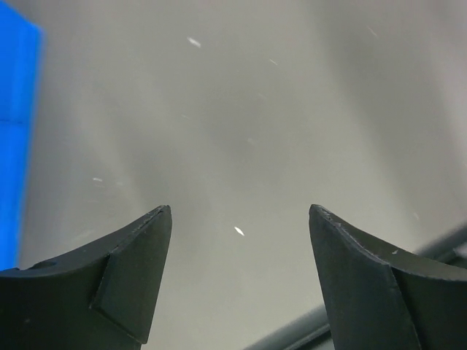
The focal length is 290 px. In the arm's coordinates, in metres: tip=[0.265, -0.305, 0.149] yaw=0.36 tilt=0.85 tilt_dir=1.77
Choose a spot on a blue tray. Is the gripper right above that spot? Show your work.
Blue tray: pixel (20, 36)
Spot straight below the gripper: (217, 190)
Offset right in the picture ≈ -0.148 m
Offset up in the picture ≈ 0.120 m
Picture right, in the arm's axes = (cos(yaw), sin(yaw)) = (cos(0.36), sin(0.36)) = (0.936, 0.352)
Picture up, in the arm's axes = (-sin(yaw), cos(yaw)) = (-0.352, 0.936)
Move = offset right * picture right + offset up * picture up = -0.148 * (0.936, 0.352) + 0.120 * (-0.352, 0.936) = (-0.181, 0.060) m
Goal = tip + move = (0.265, -0.305) + (-0.181, 0.060) = (0.084, -0.245) m
Distance to move = sqrt((-0.181)^2 + 0.060^2) = 0.191 m
Lined up (within 0.02 m)? 0.191 >= 0.02, so no
